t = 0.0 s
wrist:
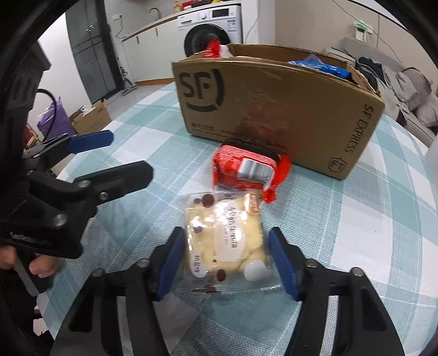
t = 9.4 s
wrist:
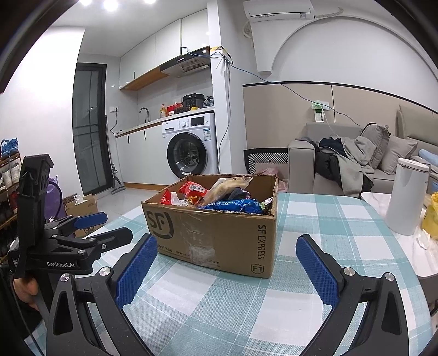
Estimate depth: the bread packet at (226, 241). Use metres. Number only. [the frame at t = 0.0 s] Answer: 0.111
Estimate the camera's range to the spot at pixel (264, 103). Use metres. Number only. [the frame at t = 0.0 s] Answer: 0.132
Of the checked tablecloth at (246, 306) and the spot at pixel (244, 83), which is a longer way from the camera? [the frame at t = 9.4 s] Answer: spot at pixel (244, 83)
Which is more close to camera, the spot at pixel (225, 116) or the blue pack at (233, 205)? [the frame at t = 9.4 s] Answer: blue pack at (233, 205)
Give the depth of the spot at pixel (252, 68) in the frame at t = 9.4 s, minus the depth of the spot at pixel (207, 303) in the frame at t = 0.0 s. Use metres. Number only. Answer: 2.060
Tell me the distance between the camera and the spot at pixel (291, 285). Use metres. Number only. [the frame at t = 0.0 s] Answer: 0.068
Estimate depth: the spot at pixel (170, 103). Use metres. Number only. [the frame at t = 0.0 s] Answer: 0.315
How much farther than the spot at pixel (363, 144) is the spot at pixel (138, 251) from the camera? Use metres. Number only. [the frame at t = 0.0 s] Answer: 0.026
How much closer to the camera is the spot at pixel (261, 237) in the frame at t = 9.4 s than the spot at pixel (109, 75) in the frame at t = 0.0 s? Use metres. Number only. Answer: 1.510
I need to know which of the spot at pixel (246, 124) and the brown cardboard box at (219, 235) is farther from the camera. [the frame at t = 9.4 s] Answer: spot at pixel (246, 124)
